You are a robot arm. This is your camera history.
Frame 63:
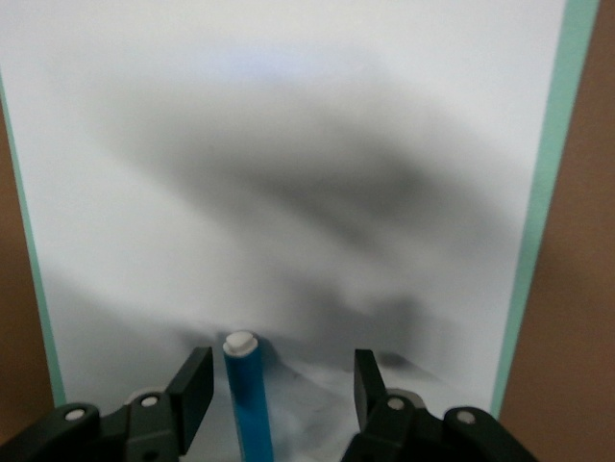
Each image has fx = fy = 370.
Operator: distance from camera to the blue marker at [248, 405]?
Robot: Roughly 16.4 cm.
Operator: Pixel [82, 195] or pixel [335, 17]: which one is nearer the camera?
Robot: Closer: pixel [335, 17]
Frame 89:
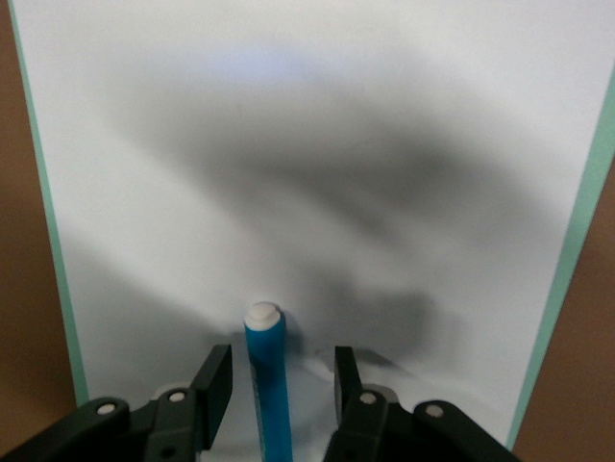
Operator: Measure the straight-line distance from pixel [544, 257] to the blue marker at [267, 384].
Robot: Somewhere around 12.3 cm.
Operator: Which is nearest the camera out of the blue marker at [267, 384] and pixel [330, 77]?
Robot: Should be pixel [330, 77].
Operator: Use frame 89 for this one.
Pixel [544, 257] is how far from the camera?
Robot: Estimated at 14.1 cm.
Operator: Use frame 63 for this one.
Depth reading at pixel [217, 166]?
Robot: That's 15.1 cm.
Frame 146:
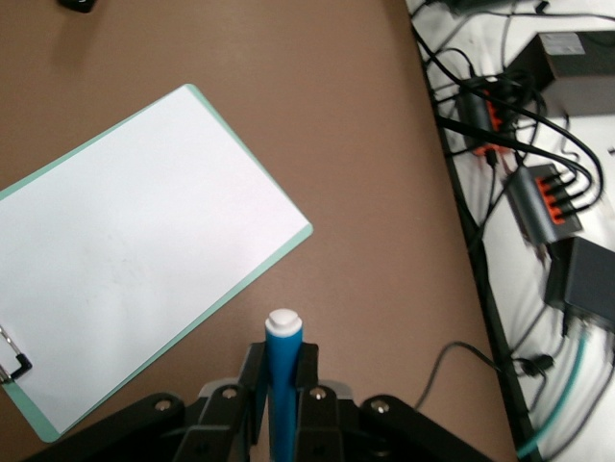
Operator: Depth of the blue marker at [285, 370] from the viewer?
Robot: The blue marker at [285, 370] sits about 15.1 cm away.
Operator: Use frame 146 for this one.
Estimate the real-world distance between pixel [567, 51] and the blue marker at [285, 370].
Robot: They're about 49.5 cm apart.
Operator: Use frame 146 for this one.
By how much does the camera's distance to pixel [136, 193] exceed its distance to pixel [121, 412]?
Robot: 27.2 cm more distance.
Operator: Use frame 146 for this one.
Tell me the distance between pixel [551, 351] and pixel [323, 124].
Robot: About 36.9 cm.
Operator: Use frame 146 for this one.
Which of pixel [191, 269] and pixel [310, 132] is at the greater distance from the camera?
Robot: Probably pixel [310, 132].
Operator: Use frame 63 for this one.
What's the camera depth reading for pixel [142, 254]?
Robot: The camera is 16.5 cm from pixel [142, 254].
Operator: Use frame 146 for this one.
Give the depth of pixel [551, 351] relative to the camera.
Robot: 41.9 cm from the camera.
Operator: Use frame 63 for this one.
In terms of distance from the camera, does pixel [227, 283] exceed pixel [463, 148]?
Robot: yes
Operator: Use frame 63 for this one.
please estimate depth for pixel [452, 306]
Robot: I'd estimate 15.7 cm.
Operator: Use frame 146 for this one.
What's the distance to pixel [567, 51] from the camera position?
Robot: Approximately 43.0 cm.
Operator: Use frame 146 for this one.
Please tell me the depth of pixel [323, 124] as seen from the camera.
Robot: The camera is 43.7 cm from pixel [323, 124].
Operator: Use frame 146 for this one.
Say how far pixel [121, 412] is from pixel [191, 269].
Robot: Close to 27.1 cm.
